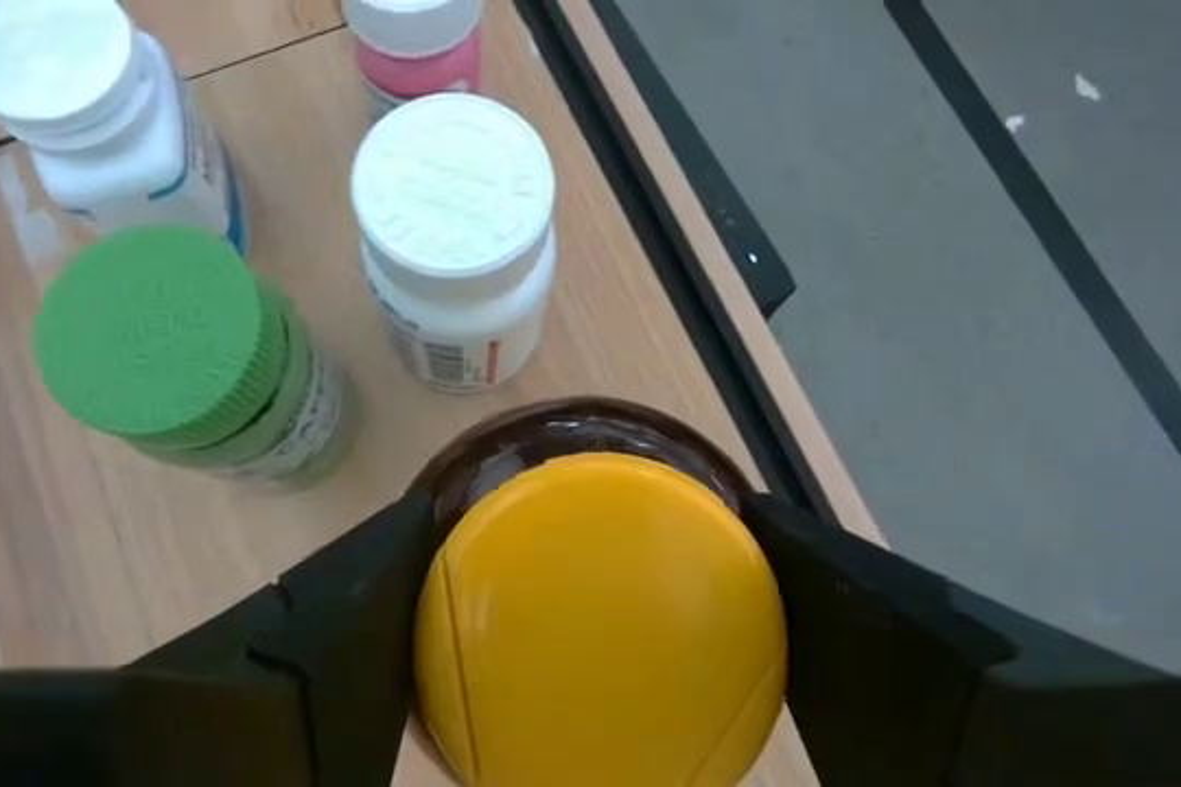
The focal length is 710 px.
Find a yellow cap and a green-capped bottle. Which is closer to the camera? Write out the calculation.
Yellow cap: pixel (458, 591), depth ~ 8.2 cm
Green-capped bottle: pixel (162, 348), depth ~ 13.8 cm
Comparison: 8.2 < 13.8
Closer to the camera: yellow cap
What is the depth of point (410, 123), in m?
0.156
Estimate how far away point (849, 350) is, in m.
1.169
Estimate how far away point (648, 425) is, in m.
0.110
